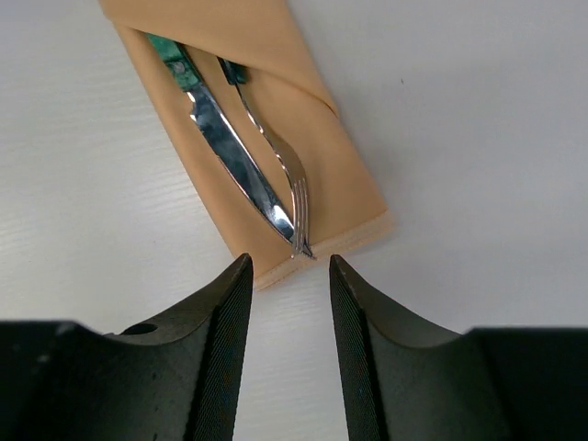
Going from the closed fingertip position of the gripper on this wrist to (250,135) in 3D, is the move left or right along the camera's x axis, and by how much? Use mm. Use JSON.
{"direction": "left", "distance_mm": 22}

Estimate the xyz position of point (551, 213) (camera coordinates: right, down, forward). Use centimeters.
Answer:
(16.1, -0.4, 22.3)

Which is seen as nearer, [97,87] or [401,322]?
[401,322]

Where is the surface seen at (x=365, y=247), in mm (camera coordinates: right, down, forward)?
(44, 17, 226)

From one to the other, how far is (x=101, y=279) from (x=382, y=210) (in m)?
0.18

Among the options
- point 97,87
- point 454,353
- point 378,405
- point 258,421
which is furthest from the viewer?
point 258,421

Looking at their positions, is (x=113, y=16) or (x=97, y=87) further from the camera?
(x=97, y=87)

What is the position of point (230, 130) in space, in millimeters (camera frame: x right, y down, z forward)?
(-36, -49, 198)

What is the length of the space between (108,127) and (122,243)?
0.07 m

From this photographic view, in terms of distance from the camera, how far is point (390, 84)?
209 millimetres

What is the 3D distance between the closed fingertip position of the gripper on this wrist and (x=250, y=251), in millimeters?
67

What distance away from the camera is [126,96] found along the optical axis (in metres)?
0.21

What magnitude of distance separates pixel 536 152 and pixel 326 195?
132 mm

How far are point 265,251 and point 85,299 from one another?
0.13m

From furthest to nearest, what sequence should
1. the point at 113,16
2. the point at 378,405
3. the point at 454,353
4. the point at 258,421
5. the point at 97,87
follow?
the point at 258,421 → the point at 97,87 → the point at 113,16 → the point at 378,405 → the point at 454,353

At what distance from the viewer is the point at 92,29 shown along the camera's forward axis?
0.20 meters

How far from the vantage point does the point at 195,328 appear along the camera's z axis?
74mm

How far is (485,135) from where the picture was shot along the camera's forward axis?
214 mm

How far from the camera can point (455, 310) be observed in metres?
0.23

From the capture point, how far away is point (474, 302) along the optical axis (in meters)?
0.23

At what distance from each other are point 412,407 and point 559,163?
0.745 feet

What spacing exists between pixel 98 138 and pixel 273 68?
0.372 ft

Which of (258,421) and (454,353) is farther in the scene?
(258,421)

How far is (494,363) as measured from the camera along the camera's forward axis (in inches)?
1.27

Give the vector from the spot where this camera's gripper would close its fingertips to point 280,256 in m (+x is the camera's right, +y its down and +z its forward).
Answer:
(-0.006, 0.003, 0.061)

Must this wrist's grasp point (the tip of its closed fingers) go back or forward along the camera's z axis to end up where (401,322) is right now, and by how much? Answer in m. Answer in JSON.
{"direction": "back", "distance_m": 0.069}

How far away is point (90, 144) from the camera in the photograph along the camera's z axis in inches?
8.45
